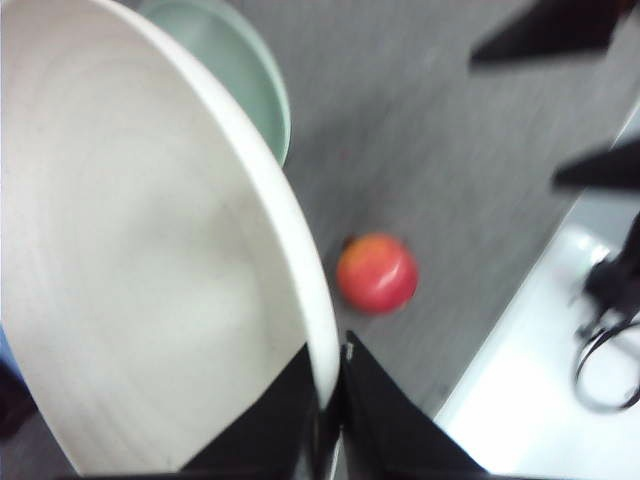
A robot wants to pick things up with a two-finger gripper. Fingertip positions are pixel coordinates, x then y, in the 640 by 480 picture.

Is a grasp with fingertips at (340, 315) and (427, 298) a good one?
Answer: No

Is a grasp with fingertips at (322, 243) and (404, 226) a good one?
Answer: No

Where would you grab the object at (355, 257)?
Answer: [[336, 255], [415, 298]]

